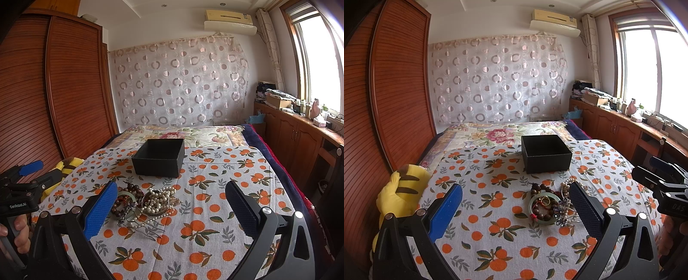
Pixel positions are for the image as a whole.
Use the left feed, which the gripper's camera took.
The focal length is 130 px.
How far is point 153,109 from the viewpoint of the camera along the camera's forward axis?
2232mm

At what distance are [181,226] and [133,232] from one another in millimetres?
94

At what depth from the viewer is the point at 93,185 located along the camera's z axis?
1.099 ft

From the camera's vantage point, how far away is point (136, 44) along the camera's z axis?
1.758 meters

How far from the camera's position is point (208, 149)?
0.460 metres

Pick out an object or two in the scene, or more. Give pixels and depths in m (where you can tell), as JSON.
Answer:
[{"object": "open black box", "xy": [160, 159], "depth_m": 0.326}, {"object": "orange-print bedspread", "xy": [215, 194], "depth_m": 0.273}, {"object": "pearl necklace", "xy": [160, 199]}, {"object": "purple hairpin", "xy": [123, 216], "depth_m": 0.231}]

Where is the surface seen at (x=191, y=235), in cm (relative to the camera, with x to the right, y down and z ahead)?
(3.6, 15.7, 19.1)

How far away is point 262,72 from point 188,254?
252.7cm

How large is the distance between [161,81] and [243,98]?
1.404m

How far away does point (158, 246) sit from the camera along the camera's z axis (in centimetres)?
17.7

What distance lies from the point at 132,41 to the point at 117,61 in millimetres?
461

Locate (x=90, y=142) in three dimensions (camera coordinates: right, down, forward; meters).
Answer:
(-0.758, -0.027, 1.070)

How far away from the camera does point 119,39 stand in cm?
171.8

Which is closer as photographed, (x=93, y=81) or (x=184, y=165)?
(x=184, y=165)

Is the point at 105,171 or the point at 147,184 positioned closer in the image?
the point at 147,184

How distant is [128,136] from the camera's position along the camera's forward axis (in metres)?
1.355

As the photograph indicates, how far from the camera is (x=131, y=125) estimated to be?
2417mm

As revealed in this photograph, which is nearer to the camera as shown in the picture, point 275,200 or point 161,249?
point 161,249
